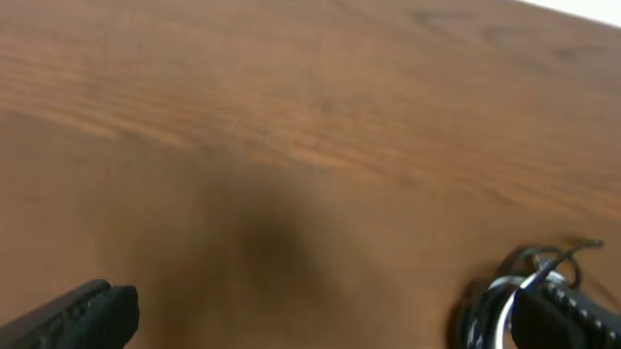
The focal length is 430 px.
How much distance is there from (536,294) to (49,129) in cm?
32.8

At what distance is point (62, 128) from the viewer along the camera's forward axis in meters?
0.314

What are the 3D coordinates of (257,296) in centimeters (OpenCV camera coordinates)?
(-3.3, 7.7, 27.5)

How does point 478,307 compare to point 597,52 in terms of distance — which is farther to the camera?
point 597,52

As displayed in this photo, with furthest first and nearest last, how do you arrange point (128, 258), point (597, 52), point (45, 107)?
point (597, 52)
point (45, 107)
point (128, 258)

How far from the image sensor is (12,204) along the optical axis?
10.83 inches

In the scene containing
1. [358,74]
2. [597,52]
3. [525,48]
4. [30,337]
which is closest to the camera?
[30,337]

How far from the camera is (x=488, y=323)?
0.925 ft

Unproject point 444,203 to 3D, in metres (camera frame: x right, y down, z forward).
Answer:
(0.110, 0.024, 0.348)

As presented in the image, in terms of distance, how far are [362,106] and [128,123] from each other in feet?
0.651

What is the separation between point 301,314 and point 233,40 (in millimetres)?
262

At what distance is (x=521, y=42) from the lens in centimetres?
51.9

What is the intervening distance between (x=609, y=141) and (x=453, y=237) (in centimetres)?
25.4

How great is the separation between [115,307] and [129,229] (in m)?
0.210

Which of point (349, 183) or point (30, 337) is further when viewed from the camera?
point (349, 183)

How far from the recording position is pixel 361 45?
444 millimetres

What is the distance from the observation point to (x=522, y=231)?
0.349 metres

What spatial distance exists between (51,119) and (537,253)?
15.14 inches

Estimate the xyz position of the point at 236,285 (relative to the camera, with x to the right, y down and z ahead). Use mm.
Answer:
(-47, 70, 276)

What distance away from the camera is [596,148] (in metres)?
0.433

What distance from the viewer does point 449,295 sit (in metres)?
0.303

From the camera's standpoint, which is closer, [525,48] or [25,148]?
[25,148]

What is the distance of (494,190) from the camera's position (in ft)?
1.207
